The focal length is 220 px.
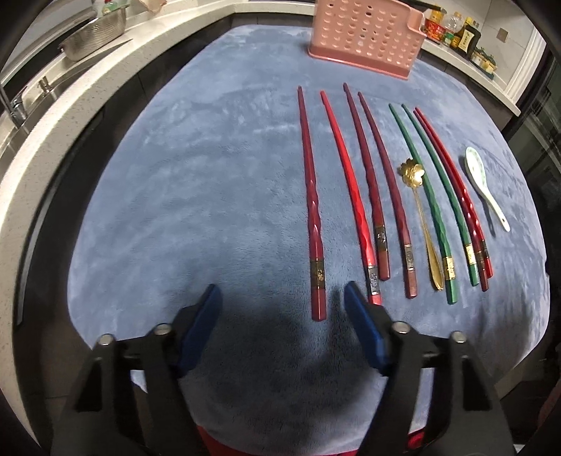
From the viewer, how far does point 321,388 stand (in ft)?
0.35

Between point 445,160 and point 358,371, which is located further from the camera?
point 445,160

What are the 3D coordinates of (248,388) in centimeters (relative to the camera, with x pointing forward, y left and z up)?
(10.5, 2.0, -9.9)

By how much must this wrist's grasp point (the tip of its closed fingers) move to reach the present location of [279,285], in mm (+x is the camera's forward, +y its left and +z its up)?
(2, 1, -1)

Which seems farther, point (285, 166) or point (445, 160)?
point (445, 160)

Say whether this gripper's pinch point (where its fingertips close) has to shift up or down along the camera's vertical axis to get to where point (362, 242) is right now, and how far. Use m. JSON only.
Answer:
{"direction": "up", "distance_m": 0.024}

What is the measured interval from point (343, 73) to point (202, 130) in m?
0.22

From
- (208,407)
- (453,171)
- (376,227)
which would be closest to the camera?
(208,407)

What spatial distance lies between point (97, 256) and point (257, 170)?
0.509ft

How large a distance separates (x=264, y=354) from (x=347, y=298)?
60 mm

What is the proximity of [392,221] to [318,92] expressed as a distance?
0.563ft

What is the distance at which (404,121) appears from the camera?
208 mm

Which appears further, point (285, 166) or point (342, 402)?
point (285, 166)

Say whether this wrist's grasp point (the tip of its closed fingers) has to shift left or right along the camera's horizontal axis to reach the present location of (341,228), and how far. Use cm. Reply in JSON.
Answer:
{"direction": "right", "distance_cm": 4.3}

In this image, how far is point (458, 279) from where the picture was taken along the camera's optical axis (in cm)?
13.5

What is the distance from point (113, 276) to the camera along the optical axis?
12.7cm

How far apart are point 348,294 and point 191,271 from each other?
0.10 m

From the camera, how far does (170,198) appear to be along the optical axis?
153mm

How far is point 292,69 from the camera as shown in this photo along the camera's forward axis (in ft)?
0.79

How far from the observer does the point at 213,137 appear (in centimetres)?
17.9

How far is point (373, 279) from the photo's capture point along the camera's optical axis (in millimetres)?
131

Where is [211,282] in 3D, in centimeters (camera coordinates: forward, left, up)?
(13.1, 4.4, -3.5)

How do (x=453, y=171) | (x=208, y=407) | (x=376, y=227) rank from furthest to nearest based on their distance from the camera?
(x=453, y=171) → (x=376, y=227) → (x=208, y=407)

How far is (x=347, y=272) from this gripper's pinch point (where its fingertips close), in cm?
4.5

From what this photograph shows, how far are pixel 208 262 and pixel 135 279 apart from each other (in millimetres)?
60

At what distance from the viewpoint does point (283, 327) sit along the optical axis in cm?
12.2

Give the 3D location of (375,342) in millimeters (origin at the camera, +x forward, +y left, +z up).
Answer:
(68, -36, -43)
